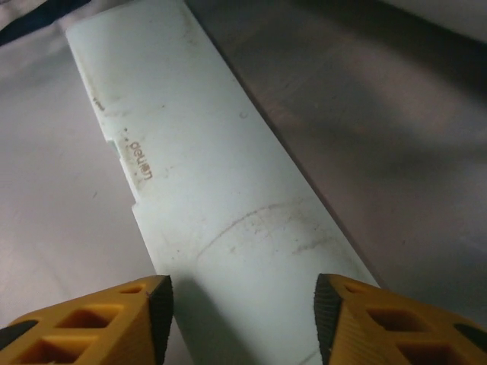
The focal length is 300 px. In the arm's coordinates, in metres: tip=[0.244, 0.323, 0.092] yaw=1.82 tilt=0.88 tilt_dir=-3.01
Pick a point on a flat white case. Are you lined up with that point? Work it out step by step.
Flat white case: at (228, 190)
Where the gripper would land if it went straight down: (242, 289)
Offset right in the image ≈ -0.005 m
Offset up in the image ≈ 0.034 m
Image right, in the arm's axes = (cos(yaw), sin(yaw)) = (cos(1.82), sin(1.82)) = (-0.247, 0.969)
Image up, in the arm's axes = (-sin(yaw), cos(yaw)) = (-0.969, -0.247)
Move = offset right * image right + offset up * image up = -0.005 * (-0.247, 0.969) + 0.034 * (-0.969, -0.247) = (-0.032, -0.013) m
Target = tip + move = (0.244, 0.323) + (-0.032, -0.013) = (0.212, 0.310) m
Length of the move = sqrt((-0.032)^2 + (-0.013)^2) = 0.035 m
Lined up (within 0.02 m)? 0.035 >= 0.02, so no
